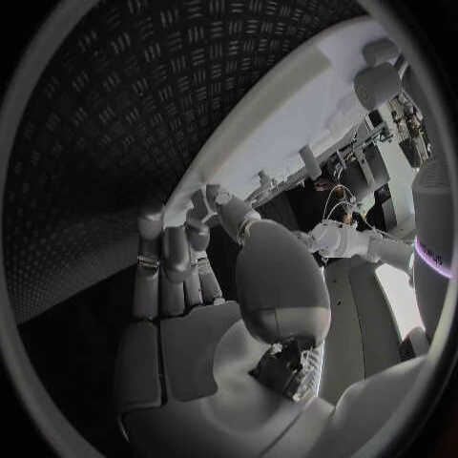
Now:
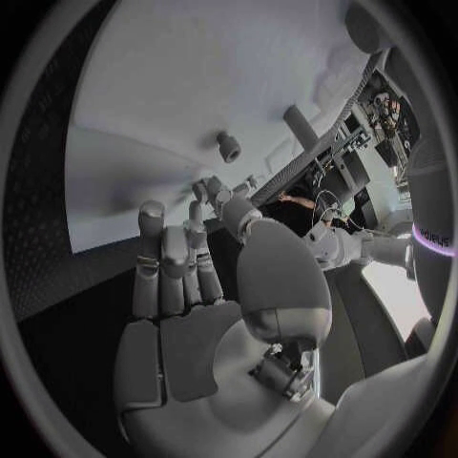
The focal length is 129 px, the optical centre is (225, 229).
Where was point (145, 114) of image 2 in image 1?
[231, 174]
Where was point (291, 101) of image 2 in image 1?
[305, 142]
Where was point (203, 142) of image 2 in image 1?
[250, 175]
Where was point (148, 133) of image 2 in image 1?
[228, 179]
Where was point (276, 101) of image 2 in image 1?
[294, 147]
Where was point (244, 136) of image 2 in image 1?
[272, 165]
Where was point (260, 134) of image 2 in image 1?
[282, 161]
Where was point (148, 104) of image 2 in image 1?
[233, 171]
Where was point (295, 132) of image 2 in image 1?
[306, 163]
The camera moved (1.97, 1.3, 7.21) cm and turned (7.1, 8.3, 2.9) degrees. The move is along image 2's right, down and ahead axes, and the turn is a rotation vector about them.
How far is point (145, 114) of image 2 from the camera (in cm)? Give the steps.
Match in image 1: (231, 174)
Lens distortion: too large to triangulate
Depth by eye ~ 3.8 cm
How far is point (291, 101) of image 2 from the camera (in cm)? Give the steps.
Match in image 1: (305, 142)
Lens distortion: too large to triangulate
Depth by eye ~ 8.1 cm
